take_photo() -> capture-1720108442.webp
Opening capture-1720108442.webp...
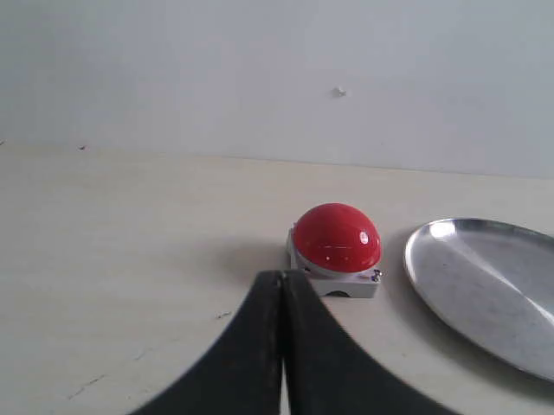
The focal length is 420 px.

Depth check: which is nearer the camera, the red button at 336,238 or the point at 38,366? The point at 38,366 is closer to the camera.
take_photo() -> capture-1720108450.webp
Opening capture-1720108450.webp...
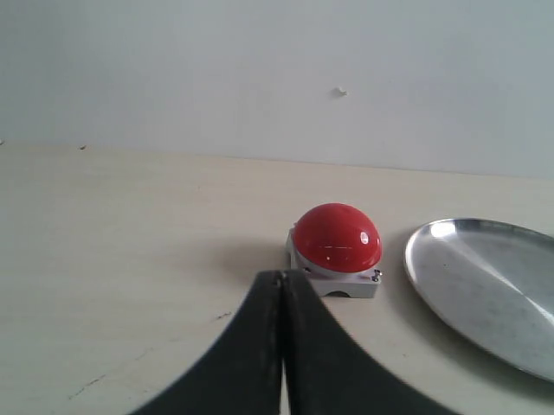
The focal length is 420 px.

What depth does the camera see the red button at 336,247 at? Maybe 15.3 inches.
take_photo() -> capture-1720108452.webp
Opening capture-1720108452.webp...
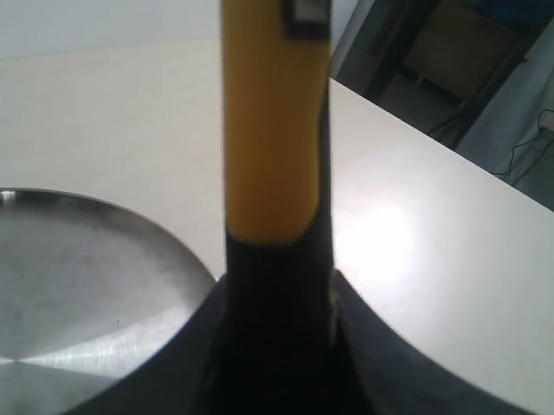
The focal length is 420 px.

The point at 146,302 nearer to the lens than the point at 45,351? no
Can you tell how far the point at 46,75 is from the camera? Approximately 18.6 inches.
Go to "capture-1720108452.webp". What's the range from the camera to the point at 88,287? The point at 88,287 sits about 11.3 inches away.
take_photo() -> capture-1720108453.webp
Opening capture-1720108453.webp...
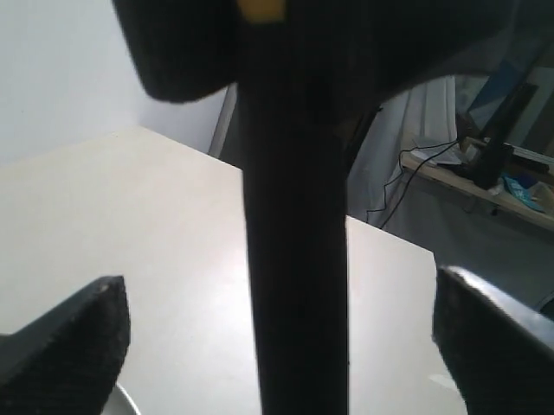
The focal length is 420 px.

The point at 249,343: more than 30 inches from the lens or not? no
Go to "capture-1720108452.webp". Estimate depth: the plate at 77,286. Maybe 11.2 inches.
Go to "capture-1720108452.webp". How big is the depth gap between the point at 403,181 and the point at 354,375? By about 20.9 inches.
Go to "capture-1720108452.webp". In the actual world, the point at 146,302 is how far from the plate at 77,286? The distance is about 1.8 inches.
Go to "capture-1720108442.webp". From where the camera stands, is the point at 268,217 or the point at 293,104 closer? The point at 268,217, by the look of it.
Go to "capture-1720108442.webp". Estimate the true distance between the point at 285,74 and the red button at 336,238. Close to 12.4 inches.
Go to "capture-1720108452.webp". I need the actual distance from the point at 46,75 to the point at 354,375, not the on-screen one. Estimated: 19.9 inches.
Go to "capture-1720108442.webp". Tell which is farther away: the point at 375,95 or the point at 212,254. It would be the point at 375,95.
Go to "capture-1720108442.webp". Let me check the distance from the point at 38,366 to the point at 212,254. Estimated: 7.3 inches.
